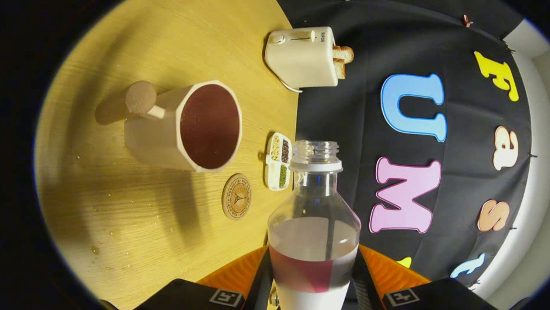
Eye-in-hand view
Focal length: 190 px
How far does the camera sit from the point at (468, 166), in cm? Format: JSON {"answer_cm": 47.6}
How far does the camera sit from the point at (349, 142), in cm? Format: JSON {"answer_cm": 66.2}
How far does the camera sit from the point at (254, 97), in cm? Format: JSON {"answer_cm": 39.6}
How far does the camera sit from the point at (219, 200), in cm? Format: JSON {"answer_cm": 27.4}
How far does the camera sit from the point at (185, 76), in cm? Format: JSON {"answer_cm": 21.2}
